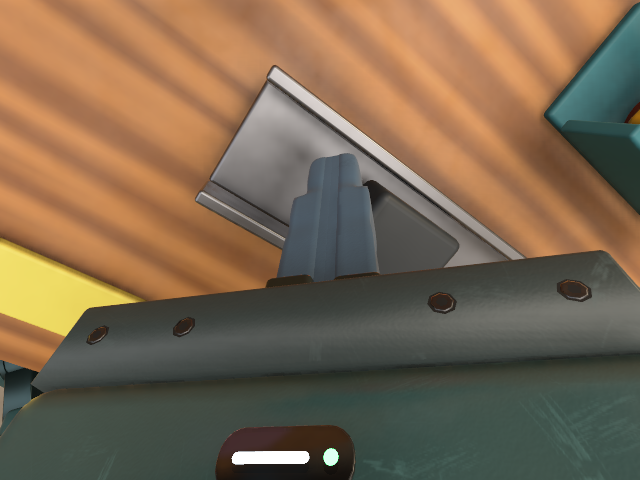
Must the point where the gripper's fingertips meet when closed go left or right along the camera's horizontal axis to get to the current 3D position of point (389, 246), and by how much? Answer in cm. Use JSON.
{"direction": "right", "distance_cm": 3.0}

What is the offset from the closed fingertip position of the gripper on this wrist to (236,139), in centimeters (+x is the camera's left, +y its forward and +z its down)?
(5.6, 4.3, -2.9)

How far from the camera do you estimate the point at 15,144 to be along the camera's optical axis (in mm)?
188

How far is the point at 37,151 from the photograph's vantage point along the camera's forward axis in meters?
0.19

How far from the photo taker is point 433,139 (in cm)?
22.1

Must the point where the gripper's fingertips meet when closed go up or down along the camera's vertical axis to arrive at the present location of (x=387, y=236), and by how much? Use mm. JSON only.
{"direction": "down", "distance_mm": 27}

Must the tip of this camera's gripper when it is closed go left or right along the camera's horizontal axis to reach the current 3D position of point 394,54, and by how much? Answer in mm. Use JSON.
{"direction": "right", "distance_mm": 37}

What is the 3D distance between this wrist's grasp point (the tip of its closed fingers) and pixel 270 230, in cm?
5.4

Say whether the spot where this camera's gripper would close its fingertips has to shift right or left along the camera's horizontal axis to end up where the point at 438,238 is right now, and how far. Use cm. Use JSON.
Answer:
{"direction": "right", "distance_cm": 5.7}

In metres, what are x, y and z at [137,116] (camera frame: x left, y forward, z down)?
(0.105, 0.191, -0.071)

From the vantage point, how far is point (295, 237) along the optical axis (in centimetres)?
10.4

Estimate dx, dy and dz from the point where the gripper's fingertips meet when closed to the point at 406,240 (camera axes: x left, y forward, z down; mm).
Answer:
(-39, 29, 29)

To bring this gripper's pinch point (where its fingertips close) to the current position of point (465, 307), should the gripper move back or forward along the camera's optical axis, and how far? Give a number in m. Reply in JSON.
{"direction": "back", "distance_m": 0.093}

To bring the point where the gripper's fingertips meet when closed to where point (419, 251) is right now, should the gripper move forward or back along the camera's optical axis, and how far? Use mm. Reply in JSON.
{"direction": "forward", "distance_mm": 33}

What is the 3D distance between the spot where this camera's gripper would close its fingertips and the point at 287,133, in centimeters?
6.2

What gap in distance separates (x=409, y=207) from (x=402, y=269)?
35 mm

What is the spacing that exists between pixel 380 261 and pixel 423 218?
0.03 metres

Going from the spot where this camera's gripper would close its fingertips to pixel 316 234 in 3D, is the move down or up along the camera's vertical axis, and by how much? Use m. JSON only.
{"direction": "down", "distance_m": 0.027}

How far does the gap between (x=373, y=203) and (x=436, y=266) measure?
0.05 m

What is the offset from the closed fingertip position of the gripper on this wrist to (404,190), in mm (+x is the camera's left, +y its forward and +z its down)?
(-48, 70, -4)
